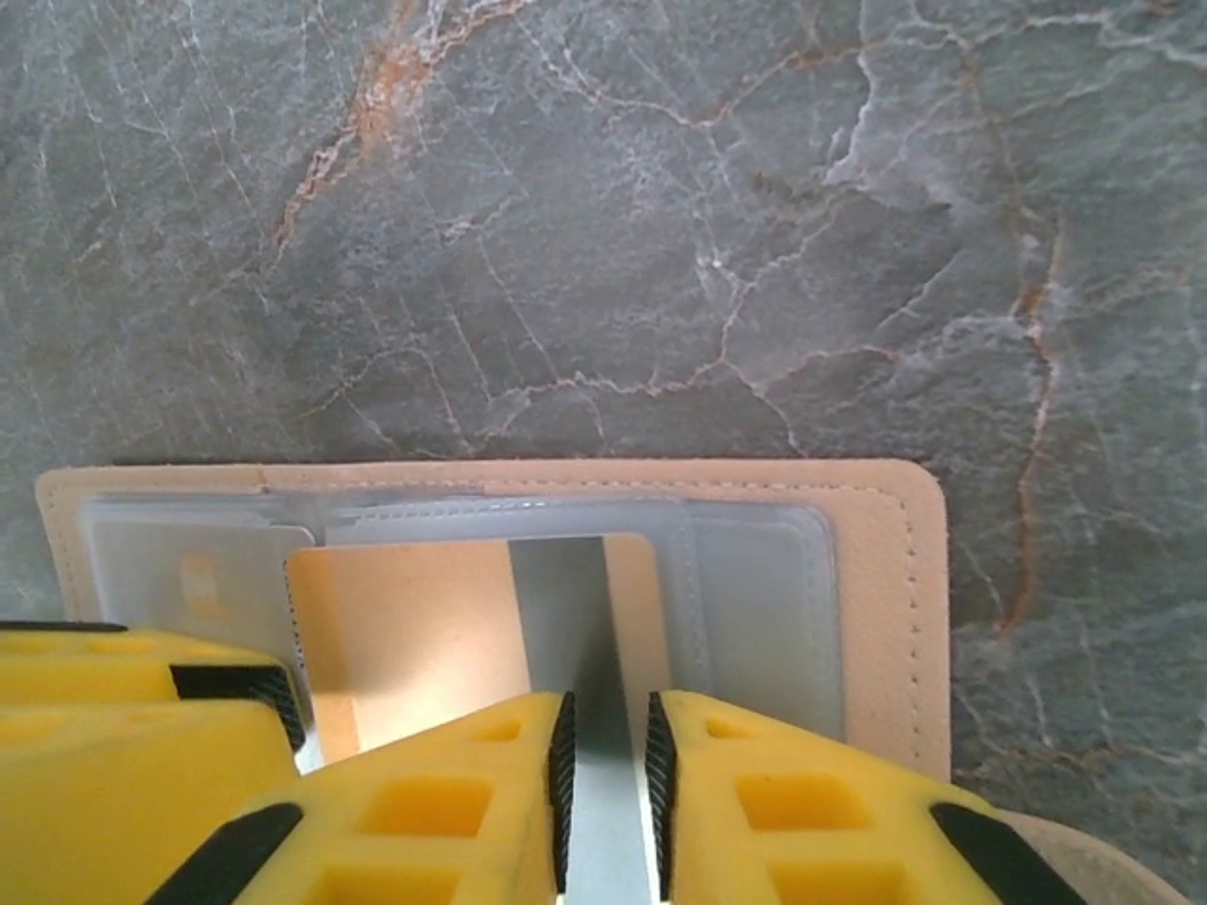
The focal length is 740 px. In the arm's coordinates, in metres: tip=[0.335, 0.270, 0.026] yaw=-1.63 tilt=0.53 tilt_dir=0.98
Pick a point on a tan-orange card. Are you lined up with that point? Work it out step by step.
Tan-orange card: at (406, 641)
Where the gripper would land: (628, 707)
Gap right in the image ≈ -0.036 m
Gap up in the image ≈ 0.003 m
Image right, in the arm's axes = (cos(yaw), sin(yaw)) = (cos(-1.63), sin(-1.63)) = (-0.059, -0.998)
Image up, in the arm's axes = (-sin(yaw), cos(yaw)) = (0.998, -0.059)
Move = gap right × image right + gap up × image up = -0.036 × (-0.059, -0.998) + 0.003 × (0.998, -0.059) = (0.005, 0.036) m
Goal = tip + move = (0.335, 0.270) + (0.005, 0.036) = (0.340, 0.306) m
Length of the move = √(0.005² + 0.036²) = 0.036 m
Lined up (within 0.02 m)? 0.036 ≥ 0.02, so no
